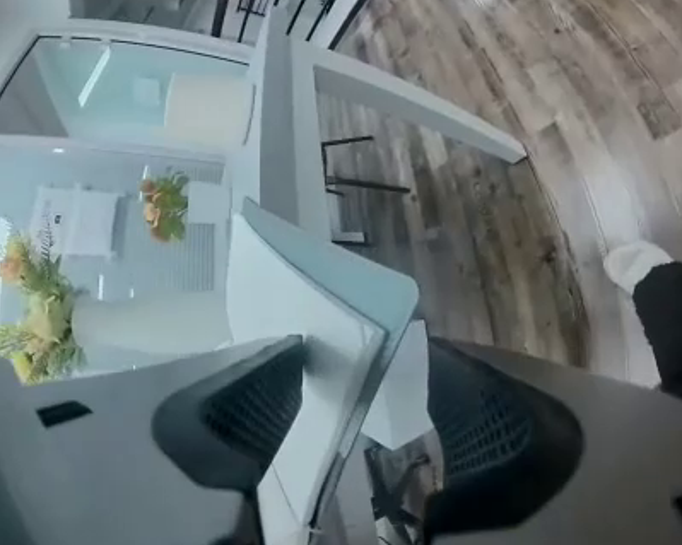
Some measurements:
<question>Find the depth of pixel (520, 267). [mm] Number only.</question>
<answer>663</answer>
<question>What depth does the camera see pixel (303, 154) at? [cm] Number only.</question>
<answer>23.0</answer>
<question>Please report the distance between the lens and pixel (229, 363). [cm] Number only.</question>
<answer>7.4</answer>
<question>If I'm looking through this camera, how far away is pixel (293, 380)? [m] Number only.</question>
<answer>0.102</answer>
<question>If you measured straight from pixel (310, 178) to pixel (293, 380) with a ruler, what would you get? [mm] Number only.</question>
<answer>186</answer>
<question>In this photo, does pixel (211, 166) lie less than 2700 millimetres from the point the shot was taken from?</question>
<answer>Yes</answer>
